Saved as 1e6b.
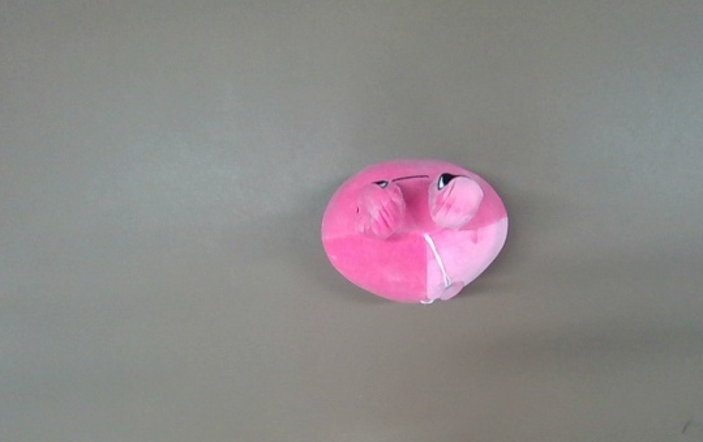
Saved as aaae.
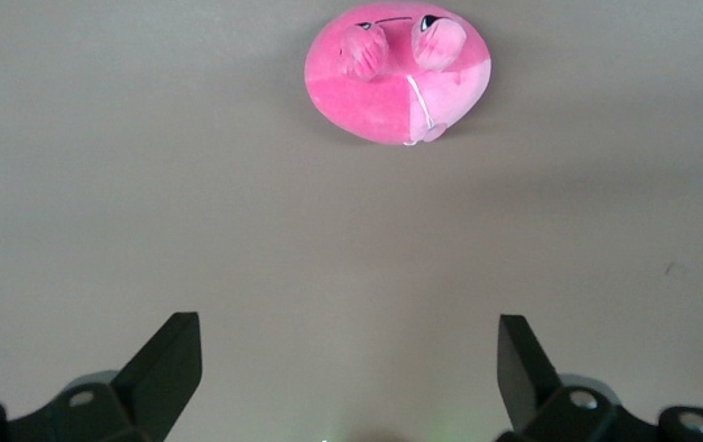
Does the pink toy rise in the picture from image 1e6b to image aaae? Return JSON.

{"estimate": "yes"}

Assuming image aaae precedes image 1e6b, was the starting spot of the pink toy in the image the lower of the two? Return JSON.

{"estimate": "no"}

